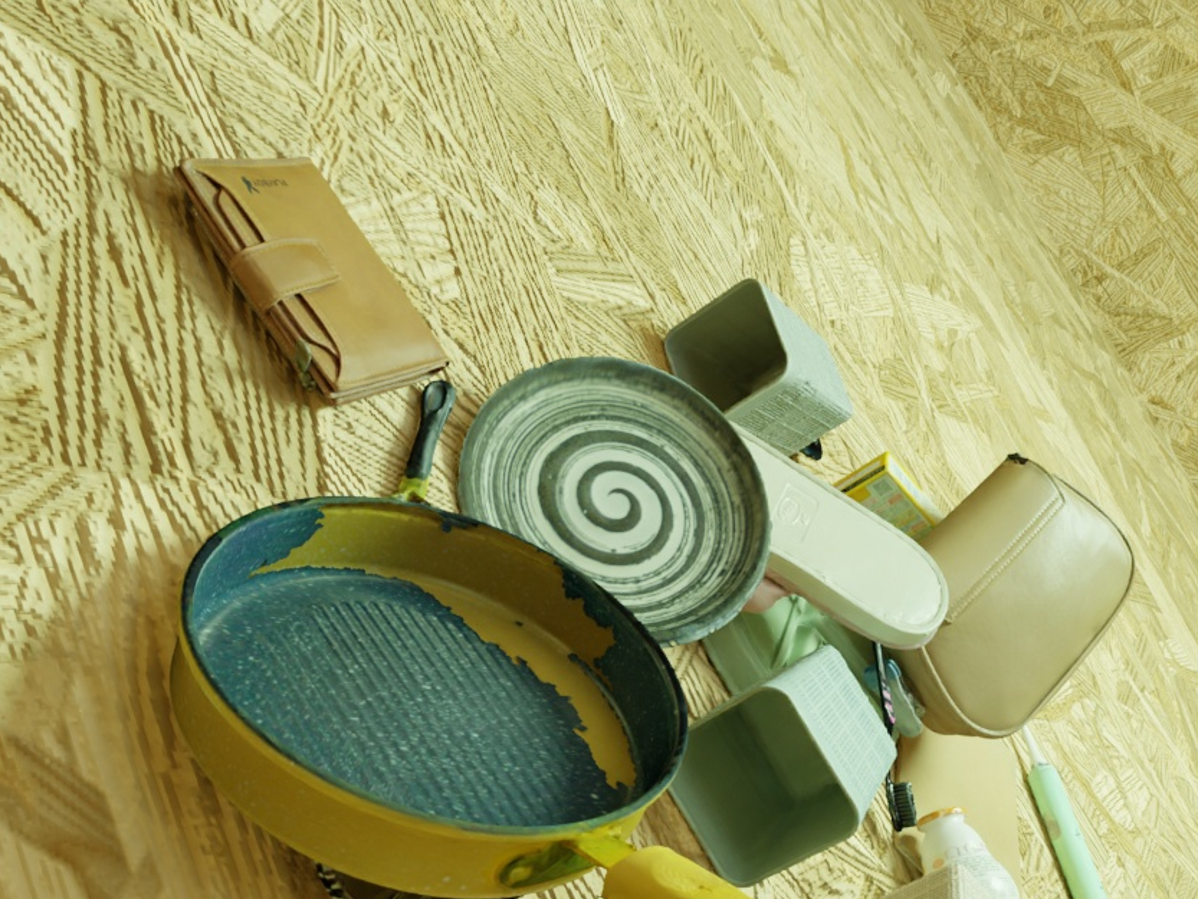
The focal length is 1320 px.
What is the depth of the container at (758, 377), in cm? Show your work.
Edge pixels: (700, 309), (829, 431)
Physical span ≈ 13.2 cm
Span in the image = √((829 - 700)² + (431 - 309)²) = 178 px
Distance from the camera = focal length × physical span / span in the image = 1320 × 13.2 / 178 = 97.9 cm
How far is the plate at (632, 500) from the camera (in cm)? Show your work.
Edge pixels: (489, 396), (763, 577)
Physical span ≈ 18.1 cm
Span in the image = √((763 - 489)² + (577 - 396)²) = 328 px
Distance from the camera = focal length × physical span / span in the image = 1320 × 18.1 / 328 = 72.8 cm
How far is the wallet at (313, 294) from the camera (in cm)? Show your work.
Edge pixels: (228, 160), (393, 389)
Physical span ≈ 14.0 cm
Span in the image = √((393 - 228)² + (389 - 160)²) = 282 px
Distance from the camera = focal length × physical span / span in the image = 1320 × 14.0 / 282 = 65.5 cm
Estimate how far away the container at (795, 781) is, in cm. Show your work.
Edge pixels: (688, 826), (881, 717)
Physical span ≈ 12.3 cm
Span in the image = √((881 - 688)² + (826 - 717)²) = 222 px
Distance from the camera = focal length × physical span / span in the image = 1320 × 12.3 / 222 = 73.1 cm
